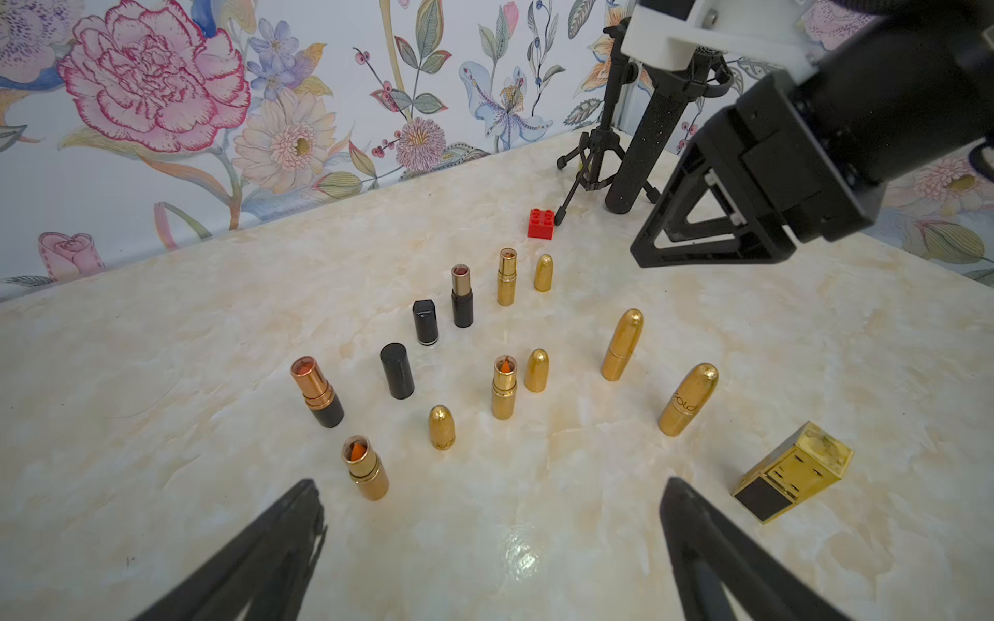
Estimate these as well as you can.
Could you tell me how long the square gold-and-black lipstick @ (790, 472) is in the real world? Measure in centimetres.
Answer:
7.4 cm
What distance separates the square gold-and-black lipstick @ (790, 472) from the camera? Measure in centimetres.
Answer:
20.7 cm
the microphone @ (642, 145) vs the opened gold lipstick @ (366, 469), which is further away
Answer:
the microphone
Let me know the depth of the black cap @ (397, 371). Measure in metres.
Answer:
0.271 m
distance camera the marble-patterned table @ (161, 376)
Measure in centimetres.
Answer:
30.5 cm
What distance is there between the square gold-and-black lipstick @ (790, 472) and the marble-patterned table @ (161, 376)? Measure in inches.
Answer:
18.8 in
